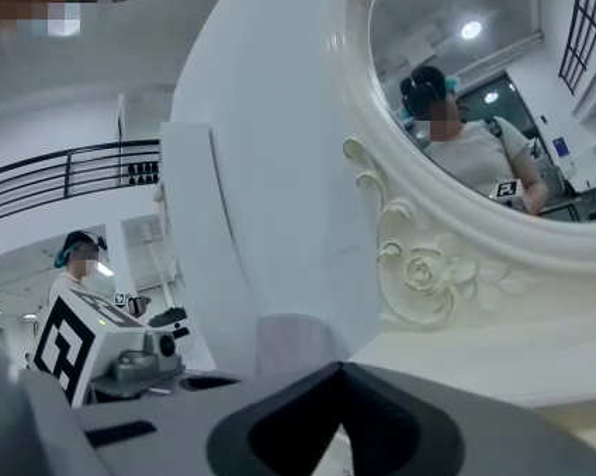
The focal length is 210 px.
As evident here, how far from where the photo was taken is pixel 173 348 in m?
0.160

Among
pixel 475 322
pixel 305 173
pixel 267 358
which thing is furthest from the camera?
pixel 267 358

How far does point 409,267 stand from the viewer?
252 mm

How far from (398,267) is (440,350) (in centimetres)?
12.9

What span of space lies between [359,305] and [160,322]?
2019mm

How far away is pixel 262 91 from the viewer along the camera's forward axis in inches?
22.19

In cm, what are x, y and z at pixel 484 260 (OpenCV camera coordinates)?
(21.4, 2.2, 18.6)

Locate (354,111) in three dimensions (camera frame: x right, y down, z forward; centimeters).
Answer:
(7.7, -19.2, 28.9)

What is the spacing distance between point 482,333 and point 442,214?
0.533ft

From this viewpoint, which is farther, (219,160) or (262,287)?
(219,160)

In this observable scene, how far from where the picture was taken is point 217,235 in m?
0.794

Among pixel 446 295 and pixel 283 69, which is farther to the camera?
pixel 283 69

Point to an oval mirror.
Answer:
(526,66)

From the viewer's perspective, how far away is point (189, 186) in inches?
30.47

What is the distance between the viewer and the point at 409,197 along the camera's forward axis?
0.247 meters

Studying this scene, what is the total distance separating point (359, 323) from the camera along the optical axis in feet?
1.359

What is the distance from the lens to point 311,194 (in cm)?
47.3

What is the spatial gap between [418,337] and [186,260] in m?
0.764
